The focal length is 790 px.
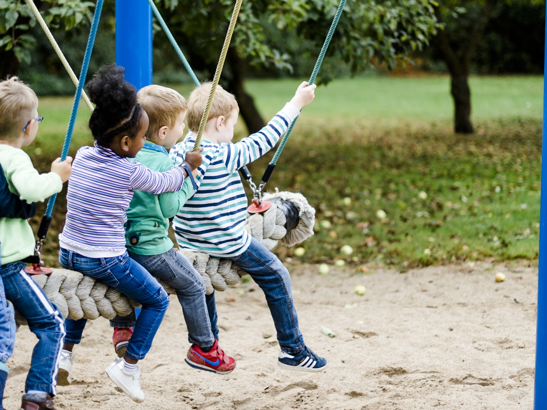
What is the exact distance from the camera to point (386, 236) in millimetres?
7135

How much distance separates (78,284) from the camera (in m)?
2.91

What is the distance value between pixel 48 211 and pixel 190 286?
2.11ft

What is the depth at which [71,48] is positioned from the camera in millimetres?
23548

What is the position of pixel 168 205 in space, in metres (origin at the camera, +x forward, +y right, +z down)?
(2.93, -0.39, 0.00)

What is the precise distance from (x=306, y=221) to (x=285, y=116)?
782mm

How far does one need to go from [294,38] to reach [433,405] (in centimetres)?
2082

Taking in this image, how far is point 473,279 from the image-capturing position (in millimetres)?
5842

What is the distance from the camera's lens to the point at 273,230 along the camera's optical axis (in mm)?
3653

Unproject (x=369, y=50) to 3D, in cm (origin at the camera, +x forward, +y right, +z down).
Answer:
(835, 100, -162)

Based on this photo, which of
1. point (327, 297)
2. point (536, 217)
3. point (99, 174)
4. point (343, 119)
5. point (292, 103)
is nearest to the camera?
point (99, 174)

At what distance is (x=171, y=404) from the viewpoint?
3751 mm

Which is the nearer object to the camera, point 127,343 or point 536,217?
point 127,343

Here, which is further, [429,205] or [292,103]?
[429,205]

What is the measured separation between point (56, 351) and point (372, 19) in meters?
5.64

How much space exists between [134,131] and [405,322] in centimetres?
275

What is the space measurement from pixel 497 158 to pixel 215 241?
831 centimetres

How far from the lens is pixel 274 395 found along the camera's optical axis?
387cm

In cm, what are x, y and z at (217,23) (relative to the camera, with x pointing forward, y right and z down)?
(815, -58, -188)

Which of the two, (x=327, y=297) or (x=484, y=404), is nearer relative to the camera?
(x=484, y=404)

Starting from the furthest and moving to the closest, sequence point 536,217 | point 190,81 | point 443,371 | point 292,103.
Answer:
point 190,81, point 536,217, point 443,371, point 292,103

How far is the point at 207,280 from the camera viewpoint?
3.30 metres

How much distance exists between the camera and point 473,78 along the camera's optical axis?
90.5 ft
